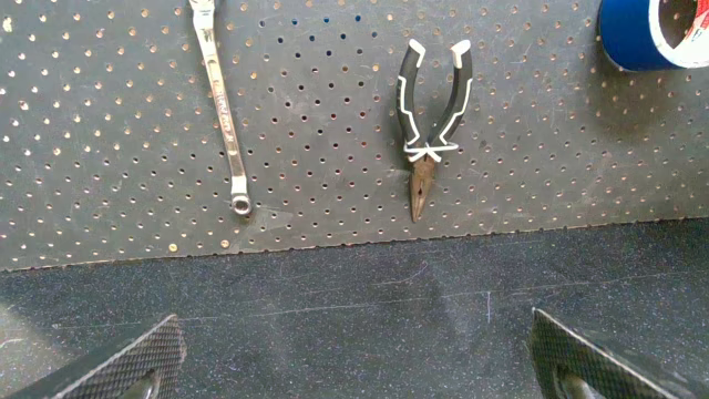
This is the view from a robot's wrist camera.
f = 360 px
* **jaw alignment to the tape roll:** right 210 mm; up 70 mm
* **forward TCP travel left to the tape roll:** 234 mm
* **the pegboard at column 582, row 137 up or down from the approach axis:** down
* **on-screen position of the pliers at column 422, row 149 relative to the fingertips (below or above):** above
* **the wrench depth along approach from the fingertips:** 226 mm
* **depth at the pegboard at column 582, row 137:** 338 mm
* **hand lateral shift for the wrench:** left 115 mm
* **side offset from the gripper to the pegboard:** right 206 mm
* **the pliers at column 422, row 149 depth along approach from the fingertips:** 232 mm
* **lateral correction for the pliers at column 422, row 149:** right
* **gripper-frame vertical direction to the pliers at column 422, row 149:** down
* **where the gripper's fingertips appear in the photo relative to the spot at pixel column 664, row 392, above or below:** above
